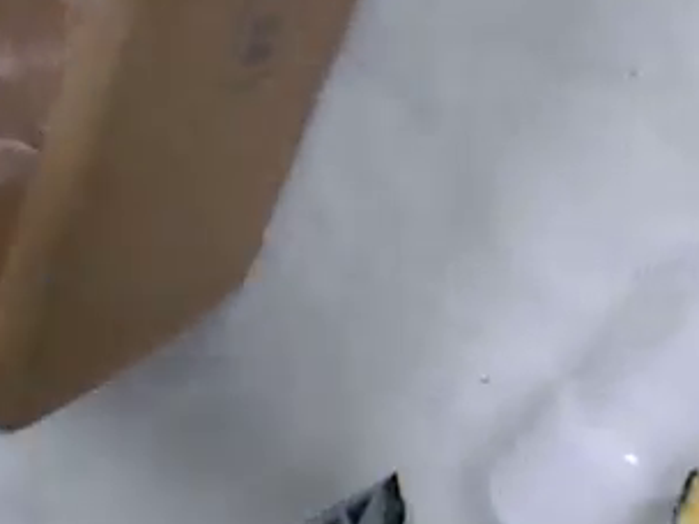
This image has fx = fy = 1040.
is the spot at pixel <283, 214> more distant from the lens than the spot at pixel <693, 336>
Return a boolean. True
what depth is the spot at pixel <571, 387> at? Approx. 15.1 centimetres.
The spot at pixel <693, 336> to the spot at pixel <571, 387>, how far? Approx. 2.0 centimetres.
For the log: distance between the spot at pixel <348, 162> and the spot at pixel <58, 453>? Approx. 8.0 centimetres.
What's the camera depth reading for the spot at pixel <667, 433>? Approx. 14.4 centimetres.
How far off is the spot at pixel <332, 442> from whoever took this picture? Approx. 17.1 centimetres.
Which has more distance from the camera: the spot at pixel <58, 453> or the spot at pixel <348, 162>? The spot at pixel <58, 453>.
